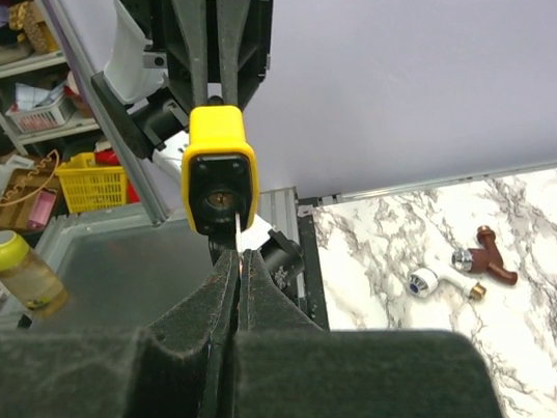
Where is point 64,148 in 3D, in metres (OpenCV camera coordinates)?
(-1.255, -0.354, 2.321)

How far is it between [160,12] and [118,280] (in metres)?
0.638

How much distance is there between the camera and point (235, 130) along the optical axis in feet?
0.528

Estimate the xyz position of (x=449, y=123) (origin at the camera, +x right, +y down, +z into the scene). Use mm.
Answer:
(322, -161, 778)

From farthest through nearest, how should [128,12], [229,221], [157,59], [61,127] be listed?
[61,127] > [128,12] > [157,59] > [229,221]

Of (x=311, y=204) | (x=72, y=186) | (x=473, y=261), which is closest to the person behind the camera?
(x=473, y=261)

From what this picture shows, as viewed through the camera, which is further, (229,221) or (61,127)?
(61,127)

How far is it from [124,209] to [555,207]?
2.799 feet

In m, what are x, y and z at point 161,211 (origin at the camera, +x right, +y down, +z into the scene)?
(-0.251, 0.004, 0.861)

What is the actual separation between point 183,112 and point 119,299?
38.2 centimetres

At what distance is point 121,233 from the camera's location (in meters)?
0.870

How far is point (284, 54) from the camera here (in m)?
0.681

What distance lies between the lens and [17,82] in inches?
83.19

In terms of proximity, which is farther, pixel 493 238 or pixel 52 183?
pixel 52 183

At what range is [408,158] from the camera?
2.713 ft

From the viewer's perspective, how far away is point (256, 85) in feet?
0.809

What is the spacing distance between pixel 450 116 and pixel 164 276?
61.2cm

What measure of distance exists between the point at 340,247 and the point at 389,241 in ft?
0.278

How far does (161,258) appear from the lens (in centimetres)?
78.9

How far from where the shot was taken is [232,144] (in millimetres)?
152

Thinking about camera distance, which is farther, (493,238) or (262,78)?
(493,238)

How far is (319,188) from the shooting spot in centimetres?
87.6

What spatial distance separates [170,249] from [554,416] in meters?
0.643
